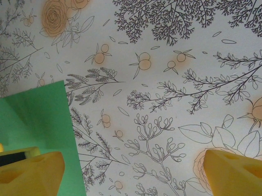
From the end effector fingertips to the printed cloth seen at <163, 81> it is 7 cm.
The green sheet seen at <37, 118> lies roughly 17 cm from the fingertips.
